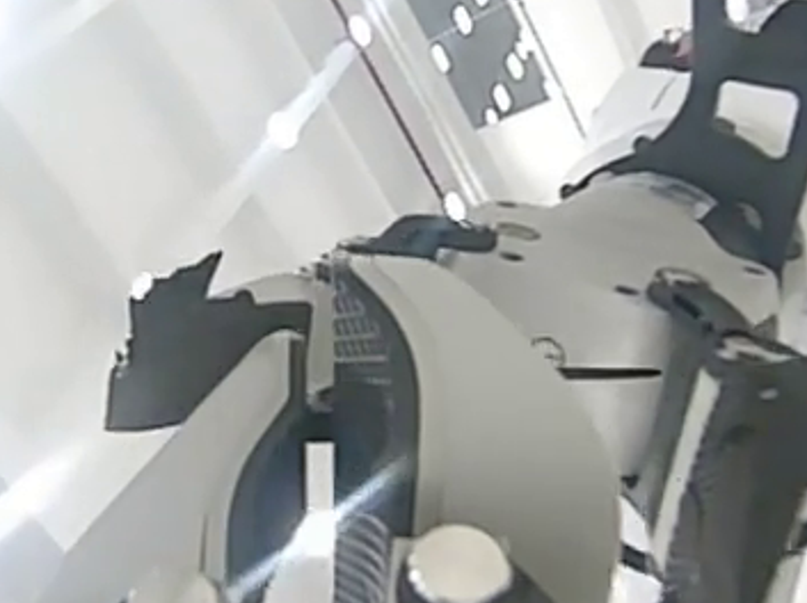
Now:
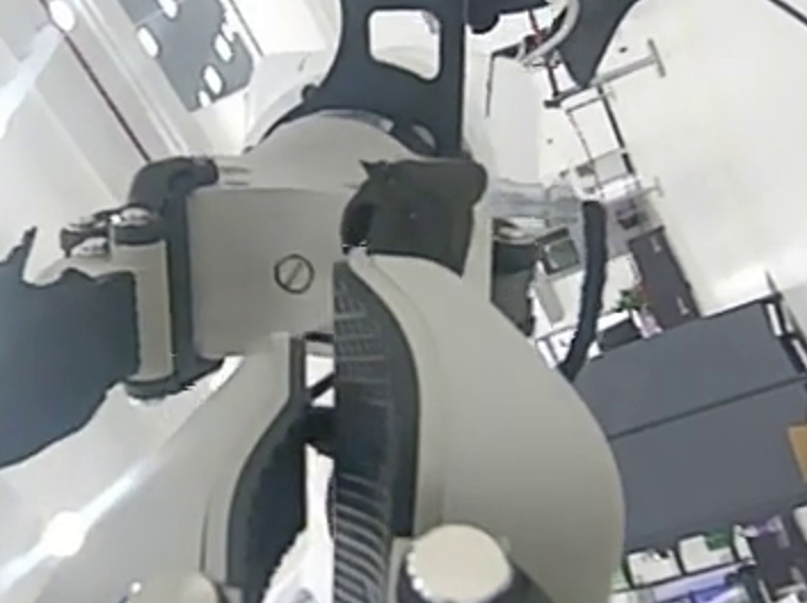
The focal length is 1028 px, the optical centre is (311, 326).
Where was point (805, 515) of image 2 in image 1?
out of view
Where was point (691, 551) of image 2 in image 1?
out of view
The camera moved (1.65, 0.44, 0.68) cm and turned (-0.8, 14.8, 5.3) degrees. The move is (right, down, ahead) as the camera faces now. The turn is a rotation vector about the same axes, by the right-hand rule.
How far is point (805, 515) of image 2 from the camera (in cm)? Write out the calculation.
In image 1: out of view, so can't triangulate
Depth by eye: about 440.0 cm
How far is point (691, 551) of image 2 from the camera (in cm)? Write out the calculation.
In image 1: out of view, so can't triangulate
Depth by eye: about 463.1 cm
